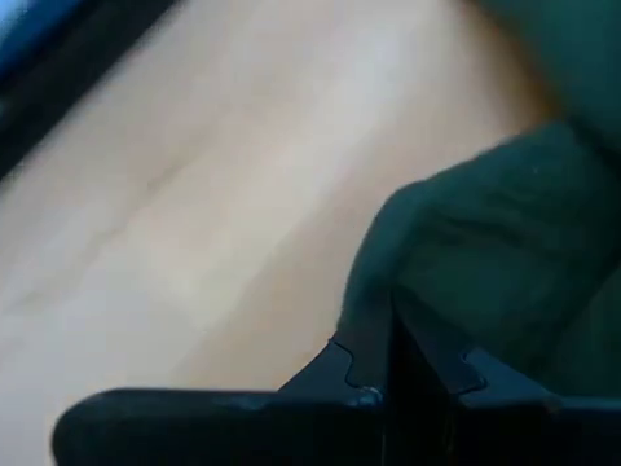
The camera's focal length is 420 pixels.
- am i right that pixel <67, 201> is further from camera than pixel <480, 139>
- yes
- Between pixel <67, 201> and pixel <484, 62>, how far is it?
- That's roughly 5.2 inches.
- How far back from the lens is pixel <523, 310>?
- That's 3.9 inches.
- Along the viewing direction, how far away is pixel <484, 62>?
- It's about 4.7 inches away.
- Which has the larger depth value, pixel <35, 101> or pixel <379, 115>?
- Pixel <35, 101> is deeper.
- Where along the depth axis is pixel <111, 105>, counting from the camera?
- Estimated at 5.6 inches.
